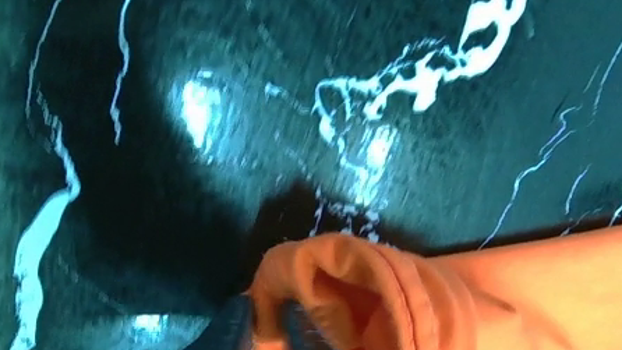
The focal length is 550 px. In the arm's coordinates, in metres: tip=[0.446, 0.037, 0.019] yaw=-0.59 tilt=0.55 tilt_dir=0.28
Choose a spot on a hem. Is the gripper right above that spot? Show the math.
Hem: at (382, 321)
Spot straight below the gripper: (265, 312)
Offset right in the picture ≈ 0.023 m
Offset up in the picture ≈ 0.005 m
Picture right, in the arm's axes = (cos(yaw), sin(yaw)) = (cos(-0.59), sin(-0.59)) = (0.831, -0.556)
Picture up, in the arm's axes = (-sin(yaw), cos(yaw)) = (0.556, 0.831)
Move = offset right · picture right + offset up · picture up = 0.023 · (0.831, -0.556) + 0.005 · (0.556, 0.831) = (0.022, -0.009) m
Target = tip + move = (0.446, 0.037) + (0.022, -0.009) = (0.468, 0.028) m
Distance to move = √(0.022² + (-0.009)²) = 0.024 m
Lined up (within 0.02 m)? 0.024 ≥ 0.02, so no
